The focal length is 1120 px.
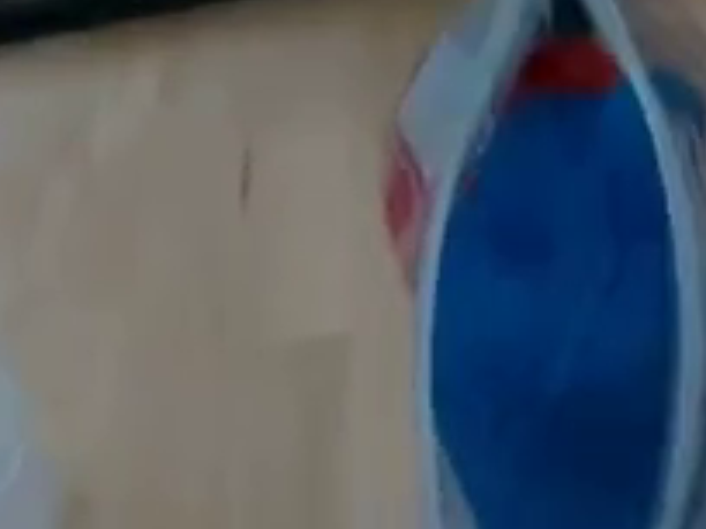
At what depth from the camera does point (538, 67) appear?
0.142 m

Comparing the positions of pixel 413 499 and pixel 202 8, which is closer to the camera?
pixel 413 499

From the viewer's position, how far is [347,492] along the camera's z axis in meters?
0.372

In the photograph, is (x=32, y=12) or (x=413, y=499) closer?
(x=413, y=499)

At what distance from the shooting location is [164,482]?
39.5cm

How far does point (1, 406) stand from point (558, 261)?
13.29 inches

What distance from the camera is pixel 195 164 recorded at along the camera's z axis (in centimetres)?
48.6

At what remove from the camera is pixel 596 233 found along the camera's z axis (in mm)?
136

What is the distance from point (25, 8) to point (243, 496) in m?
0.276

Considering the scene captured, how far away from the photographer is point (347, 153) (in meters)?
0.464

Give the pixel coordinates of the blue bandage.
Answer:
[558,371]

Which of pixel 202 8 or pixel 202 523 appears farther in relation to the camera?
pixel 202 8

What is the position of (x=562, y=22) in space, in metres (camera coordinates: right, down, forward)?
(0.027, -0.031, 0.145)

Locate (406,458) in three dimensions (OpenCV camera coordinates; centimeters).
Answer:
(1.8, 6.4, 37.2)

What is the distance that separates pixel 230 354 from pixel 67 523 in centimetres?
8.0

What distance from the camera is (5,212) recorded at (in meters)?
0.501

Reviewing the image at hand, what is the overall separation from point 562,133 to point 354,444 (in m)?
0.257

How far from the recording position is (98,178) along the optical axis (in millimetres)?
496
